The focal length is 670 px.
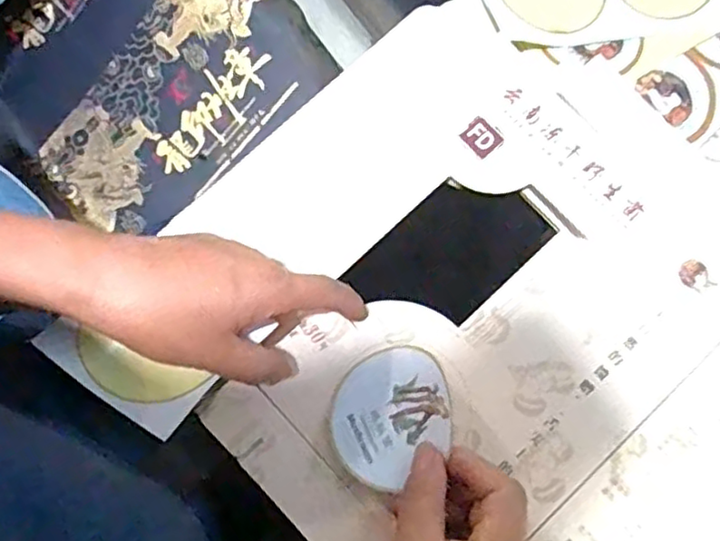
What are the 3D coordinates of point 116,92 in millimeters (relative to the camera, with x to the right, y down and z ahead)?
(-311, -228, 854)

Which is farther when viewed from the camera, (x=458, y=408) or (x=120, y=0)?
(x=120, y=0)

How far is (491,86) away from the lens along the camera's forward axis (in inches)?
16.32

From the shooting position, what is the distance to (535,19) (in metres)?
0.487

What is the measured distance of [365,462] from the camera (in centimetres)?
36.6

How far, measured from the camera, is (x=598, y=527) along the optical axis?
0.366 meters

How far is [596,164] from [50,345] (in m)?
0.324

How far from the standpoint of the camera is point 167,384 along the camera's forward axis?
0.357 metres

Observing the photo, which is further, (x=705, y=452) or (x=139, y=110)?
(x=139, y=110)

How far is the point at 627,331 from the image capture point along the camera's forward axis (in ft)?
1.270

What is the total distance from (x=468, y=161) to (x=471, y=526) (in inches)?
8.22

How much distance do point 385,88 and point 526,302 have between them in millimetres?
156

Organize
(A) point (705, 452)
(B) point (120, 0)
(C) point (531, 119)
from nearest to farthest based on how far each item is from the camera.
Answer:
1. (A) point (705, 452)
2. (C) point (531, 119)
3. (B) point (120, 0)

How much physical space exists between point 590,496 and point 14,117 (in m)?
0.836

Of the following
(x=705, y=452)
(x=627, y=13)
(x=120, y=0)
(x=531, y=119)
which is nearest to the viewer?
(x=705, y=452)

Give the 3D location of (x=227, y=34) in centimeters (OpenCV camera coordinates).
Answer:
(-16.6, -29.4, 83.4)

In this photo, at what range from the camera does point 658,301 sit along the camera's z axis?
0.391 meters

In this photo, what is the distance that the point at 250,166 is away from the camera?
1.359 ft

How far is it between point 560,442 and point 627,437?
38 mm

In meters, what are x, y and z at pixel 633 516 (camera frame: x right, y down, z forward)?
(0.150, 0.134, 0.366)

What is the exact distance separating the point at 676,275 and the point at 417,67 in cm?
20.0

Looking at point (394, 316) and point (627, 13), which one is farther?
point (627, 13)

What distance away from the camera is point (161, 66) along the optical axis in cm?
84.4
